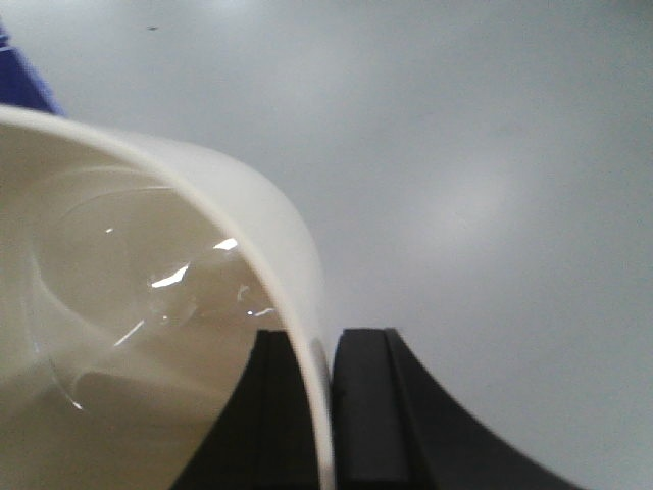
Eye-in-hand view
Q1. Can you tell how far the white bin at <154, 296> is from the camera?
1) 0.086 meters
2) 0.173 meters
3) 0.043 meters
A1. 2) 0.173 meters

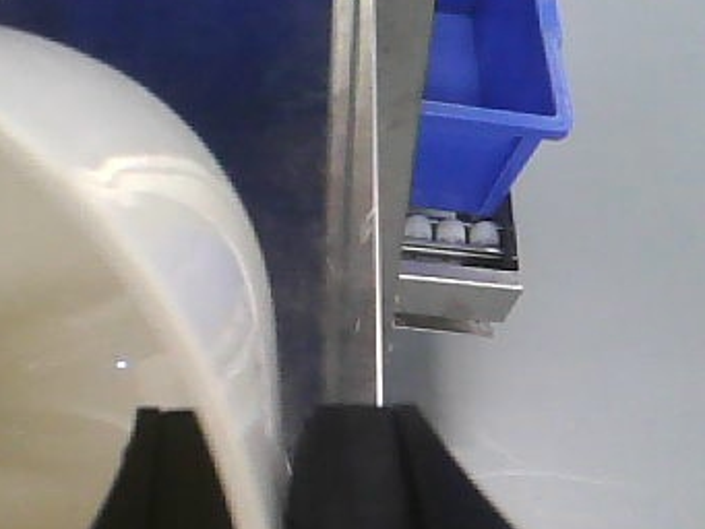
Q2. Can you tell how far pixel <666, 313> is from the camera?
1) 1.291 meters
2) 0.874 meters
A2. 1) 1.291 meters

